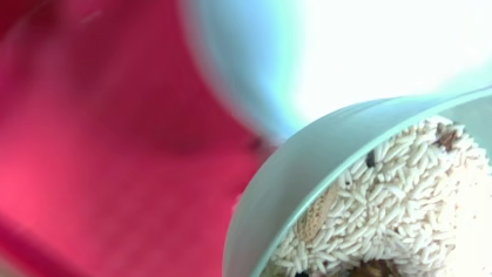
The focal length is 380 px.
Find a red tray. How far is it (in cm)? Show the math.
Pixel: (80, 153)
Endpoints: (15, 265), (181, 30)
Span in the image = √((181 - 15)² + (265 - 30)²) = 288 px
True span ≈ 16.6 cm
Distance from the camera = focal length · true span / span in the image = 380 · 16.6 / 288 = 21.9 cm
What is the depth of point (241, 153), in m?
0.228
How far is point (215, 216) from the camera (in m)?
0.236
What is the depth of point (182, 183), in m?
0.230
